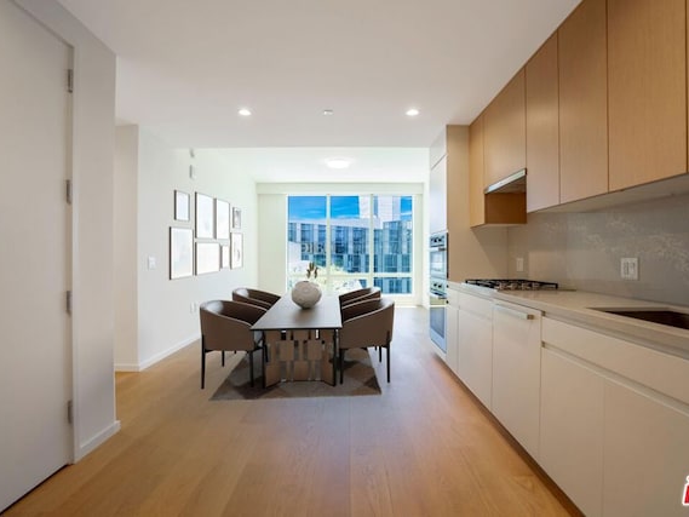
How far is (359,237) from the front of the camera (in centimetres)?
813

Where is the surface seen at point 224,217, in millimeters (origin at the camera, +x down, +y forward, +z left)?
(-689, 5900, 2001)

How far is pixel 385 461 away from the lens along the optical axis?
6.64 ft

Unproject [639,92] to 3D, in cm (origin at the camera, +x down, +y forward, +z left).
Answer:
(-69, 142, -123)

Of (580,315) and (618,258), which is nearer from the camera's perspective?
(580,315)

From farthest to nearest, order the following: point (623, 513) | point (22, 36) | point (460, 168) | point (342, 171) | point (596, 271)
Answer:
point (342, 171) → point (460, 168) → point (596, 271) → point (22, 36) → point (623, 513)

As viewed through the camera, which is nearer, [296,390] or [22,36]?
[22,36]

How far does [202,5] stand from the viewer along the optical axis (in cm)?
190

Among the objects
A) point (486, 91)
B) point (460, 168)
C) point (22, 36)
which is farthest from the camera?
point (460, 168)

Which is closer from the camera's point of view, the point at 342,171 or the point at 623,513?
the point at 623,513

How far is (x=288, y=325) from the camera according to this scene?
2.87m

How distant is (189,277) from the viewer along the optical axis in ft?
15.5

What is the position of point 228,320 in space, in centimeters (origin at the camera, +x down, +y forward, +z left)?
(53, 302, 99)

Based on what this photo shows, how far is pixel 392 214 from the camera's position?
811 cm

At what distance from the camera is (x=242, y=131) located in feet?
12.2

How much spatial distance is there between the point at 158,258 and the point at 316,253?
14.5ft

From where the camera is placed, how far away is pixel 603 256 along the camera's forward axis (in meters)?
2.14

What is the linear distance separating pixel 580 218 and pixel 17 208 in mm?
3258

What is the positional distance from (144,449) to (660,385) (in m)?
2.63

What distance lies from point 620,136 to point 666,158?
28 centimetres

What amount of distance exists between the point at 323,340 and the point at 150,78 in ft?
8.31

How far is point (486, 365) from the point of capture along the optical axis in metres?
2.52

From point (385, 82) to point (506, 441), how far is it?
8.78ft
